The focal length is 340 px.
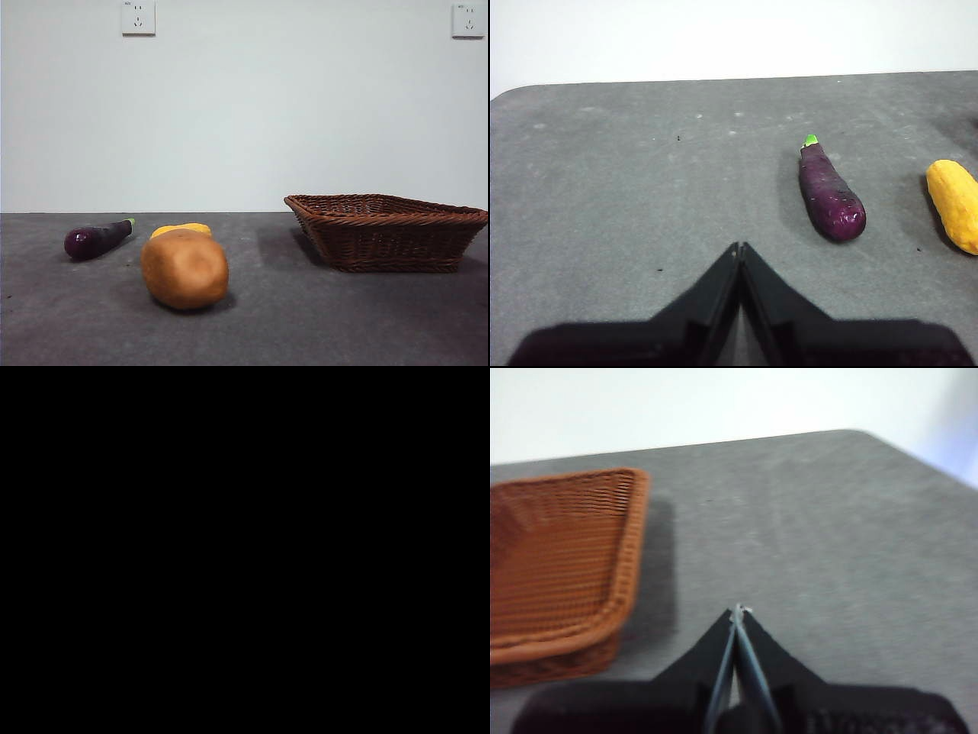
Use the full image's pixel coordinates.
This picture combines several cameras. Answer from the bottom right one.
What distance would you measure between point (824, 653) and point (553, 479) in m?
0.363

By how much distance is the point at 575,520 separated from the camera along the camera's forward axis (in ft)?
1.417

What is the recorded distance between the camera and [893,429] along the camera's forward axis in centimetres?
77.9

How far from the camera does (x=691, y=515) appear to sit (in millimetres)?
455

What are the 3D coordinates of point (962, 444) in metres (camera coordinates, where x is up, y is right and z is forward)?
(0.256, 0.540, 0.838)

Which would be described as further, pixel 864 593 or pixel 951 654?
pixel 864 593

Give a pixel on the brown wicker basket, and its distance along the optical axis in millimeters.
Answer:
(562, 566), 350 millimeters

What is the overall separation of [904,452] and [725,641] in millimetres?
626

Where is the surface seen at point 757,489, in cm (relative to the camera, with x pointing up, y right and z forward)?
(9.1, 2.6, 51.6)

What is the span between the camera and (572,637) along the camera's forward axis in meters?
0.218

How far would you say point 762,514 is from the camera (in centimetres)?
45.1

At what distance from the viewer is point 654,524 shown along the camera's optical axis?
437mm

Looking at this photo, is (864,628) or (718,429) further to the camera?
(718,429)

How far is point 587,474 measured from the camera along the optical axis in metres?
0.420

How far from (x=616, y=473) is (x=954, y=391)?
0.755 meters

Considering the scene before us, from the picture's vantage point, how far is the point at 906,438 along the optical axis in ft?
2.621

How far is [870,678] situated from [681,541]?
0.248 meters

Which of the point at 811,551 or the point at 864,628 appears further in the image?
the point at 811,551
